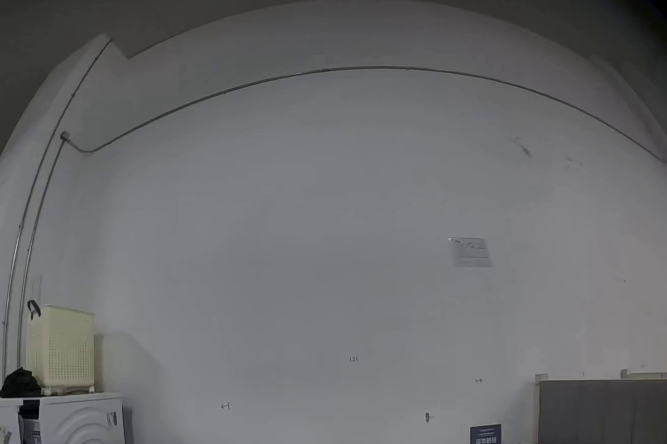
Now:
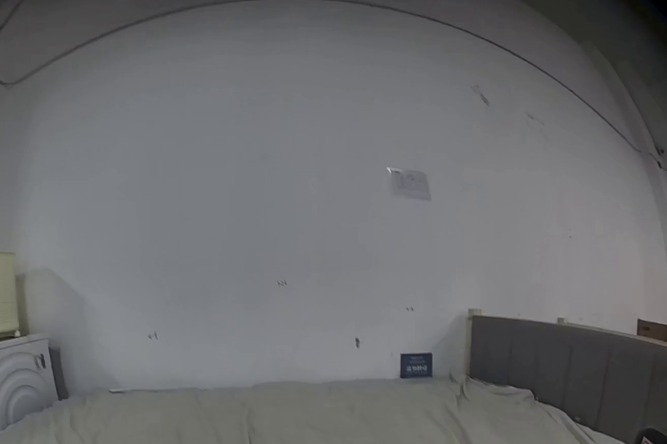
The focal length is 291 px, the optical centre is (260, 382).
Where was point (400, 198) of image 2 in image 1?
[462, 266]
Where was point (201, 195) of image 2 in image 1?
[273, 272]
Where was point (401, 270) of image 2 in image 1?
[467, 340]
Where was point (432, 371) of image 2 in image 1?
[501, 443]
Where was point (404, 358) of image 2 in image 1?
[474, 430]
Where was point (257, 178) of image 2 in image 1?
[326, 255]
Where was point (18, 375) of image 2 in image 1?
[89, 428]
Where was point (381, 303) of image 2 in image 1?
[450, 376]
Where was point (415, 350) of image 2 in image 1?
[485, 422]
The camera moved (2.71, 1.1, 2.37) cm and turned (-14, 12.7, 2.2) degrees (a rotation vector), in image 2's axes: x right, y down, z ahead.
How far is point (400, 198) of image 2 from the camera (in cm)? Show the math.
Match in image 1: (462, 266)
Lens distortion: too large to triangulate
Depth by eye: about 110.7 cm
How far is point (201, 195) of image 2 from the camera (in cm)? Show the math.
Match in image 1: (273, 272)
Lens distortion: too large to triangulate
Depth by eye: about 117.1 cm
